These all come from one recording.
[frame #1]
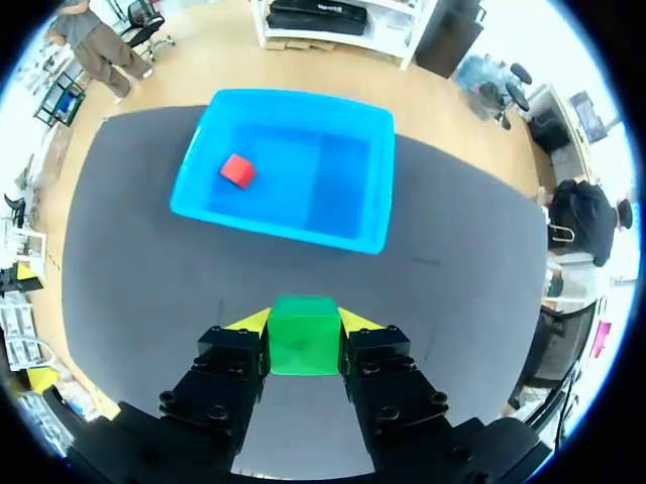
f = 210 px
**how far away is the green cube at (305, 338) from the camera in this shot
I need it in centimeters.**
9.3

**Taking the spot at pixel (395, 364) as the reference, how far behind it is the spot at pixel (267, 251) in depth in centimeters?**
19.3

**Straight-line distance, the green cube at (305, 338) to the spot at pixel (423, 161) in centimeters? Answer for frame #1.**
30.1

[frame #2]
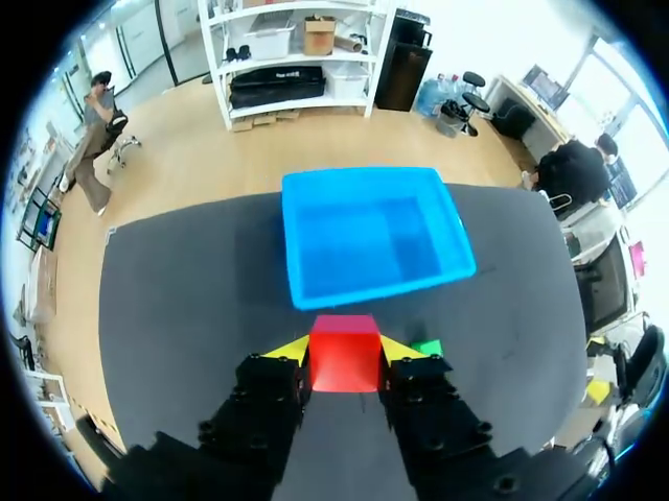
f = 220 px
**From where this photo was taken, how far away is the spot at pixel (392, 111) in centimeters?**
158.9

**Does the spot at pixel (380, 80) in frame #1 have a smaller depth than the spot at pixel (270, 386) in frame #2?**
Nope.

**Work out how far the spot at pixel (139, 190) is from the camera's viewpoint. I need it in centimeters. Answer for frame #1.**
26.6

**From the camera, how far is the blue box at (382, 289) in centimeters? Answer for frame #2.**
22.1

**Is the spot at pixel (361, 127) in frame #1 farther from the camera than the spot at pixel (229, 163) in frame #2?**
Nope.

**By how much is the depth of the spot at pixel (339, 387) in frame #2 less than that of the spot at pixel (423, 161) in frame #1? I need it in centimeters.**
18.6

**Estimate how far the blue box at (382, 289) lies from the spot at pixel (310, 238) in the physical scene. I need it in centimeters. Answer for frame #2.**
13.4

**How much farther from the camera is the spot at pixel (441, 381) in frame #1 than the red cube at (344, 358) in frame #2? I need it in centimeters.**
14.3

